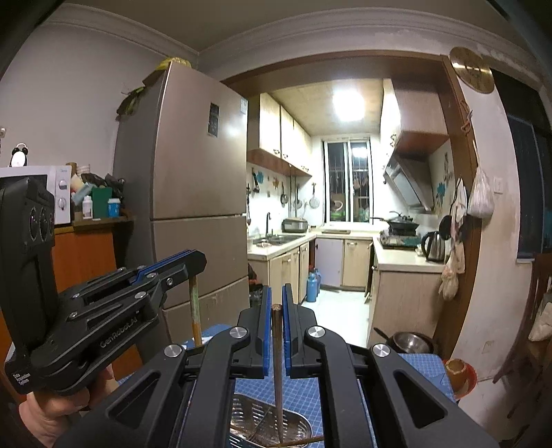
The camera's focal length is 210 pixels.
1. Which is the more faraway one, the spot at (369, 256) or the spot at (341, 102)?
the spot at (369, 256)
2. distance the spot at (307, 200) and the spot at (131, 292)
Report lengths in metres. No need to be exact.
about 3.3 metres
3. From where the camera is, is the spot at (270, 196) the more distant one compared to the spot at (307, 200)?
no
4. If I drew a straight line from the spot at (341, 102) to the spot at (369, 256), how long would it be? Report lengths in metres. No need to be exact.
about 1.9 metres
5. Is the spot at (131, 292) or is the spot at (260, 248) the farther one from the camera?
the spot at (260, 248)
6. What's the distance from my viewpoint to the spot at (358, 249)? Report lengths in metres. No need to be exact.
about 2.6 metres
